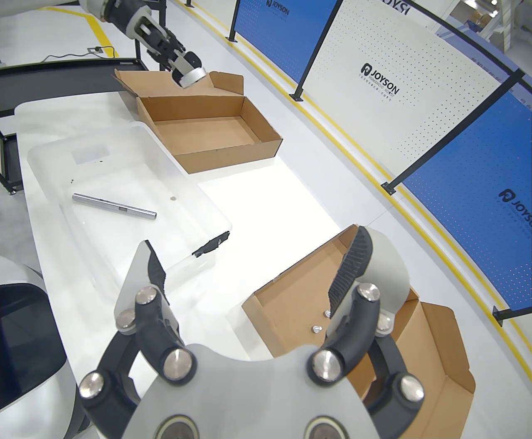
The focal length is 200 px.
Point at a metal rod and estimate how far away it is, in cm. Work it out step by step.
Position in the image: (87, 200)
Edges: (72, 196), (156, 216)
Apparent size = √((156 − 72)² + (216 − 196)²) = 86 px
Physical size ≈ 15.2 cm
Distance = focal length × physical size ÷ apparent size = 200 × 15.2 ÷ 86 = 35.3 cm
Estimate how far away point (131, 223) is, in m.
0.374
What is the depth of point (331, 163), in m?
1.762
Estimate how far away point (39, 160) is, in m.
0.321
